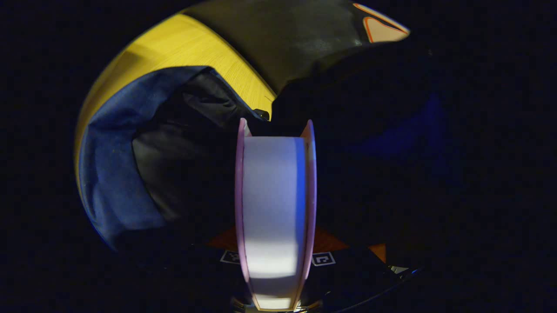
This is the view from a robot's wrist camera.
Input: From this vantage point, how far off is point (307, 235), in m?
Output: I'd estimate 0.060 m.
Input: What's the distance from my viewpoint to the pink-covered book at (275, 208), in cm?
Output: It's about 6.2 cm away.
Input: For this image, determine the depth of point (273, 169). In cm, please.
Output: 6.6 cm.
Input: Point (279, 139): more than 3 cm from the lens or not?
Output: Yes
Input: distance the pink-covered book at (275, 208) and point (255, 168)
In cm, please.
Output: Somewhere around 2.4 cm.
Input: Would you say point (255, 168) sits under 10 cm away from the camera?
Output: Yes
